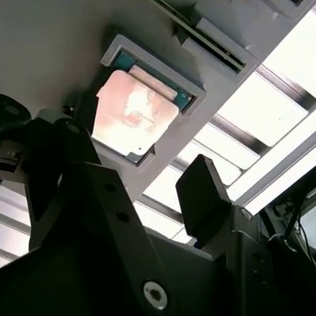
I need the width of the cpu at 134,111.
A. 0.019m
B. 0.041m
B
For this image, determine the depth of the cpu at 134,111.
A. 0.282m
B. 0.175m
B
